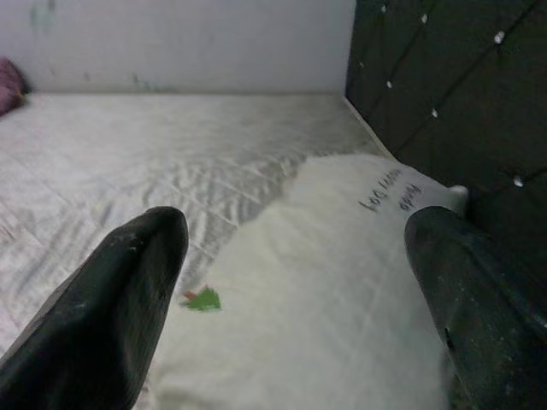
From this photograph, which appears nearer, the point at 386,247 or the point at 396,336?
the point at 396,336

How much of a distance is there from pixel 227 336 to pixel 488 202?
0.495 metres

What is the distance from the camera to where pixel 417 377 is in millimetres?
310

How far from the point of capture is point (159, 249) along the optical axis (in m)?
0.082

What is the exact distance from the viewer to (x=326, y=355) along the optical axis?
0.314m

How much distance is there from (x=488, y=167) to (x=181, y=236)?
0.624 m

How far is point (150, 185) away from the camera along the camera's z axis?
2.641 feet

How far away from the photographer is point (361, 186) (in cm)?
52.0

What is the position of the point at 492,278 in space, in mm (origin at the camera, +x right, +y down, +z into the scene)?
(41, 14, 66)

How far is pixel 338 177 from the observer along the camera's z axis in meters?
0.556

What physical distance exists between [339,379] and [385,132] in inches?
32.16

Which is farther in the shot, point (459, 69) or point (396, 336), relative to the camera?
point (459, 69)

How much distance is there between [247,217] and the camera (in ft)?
2.358

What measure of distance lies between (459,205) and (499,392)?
1.920ft

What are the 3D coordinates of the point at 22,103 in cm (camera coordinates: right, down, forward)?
(-87.7, -35.3, 120.7)

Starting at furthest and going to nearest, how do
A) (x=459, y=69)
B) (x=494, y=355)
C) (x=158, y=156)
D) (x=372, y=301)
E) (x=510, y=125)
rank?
(x=158, y=156)
(x=459, y=69)
(x=510, y=125)
(x=372, y=301)
(x=494, y=355)

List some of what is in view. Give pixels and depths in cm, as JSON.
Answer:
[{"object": "pillow", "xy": [326, 307], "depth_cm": 34.8}]

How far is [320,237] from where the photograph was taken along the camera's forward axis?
425mm
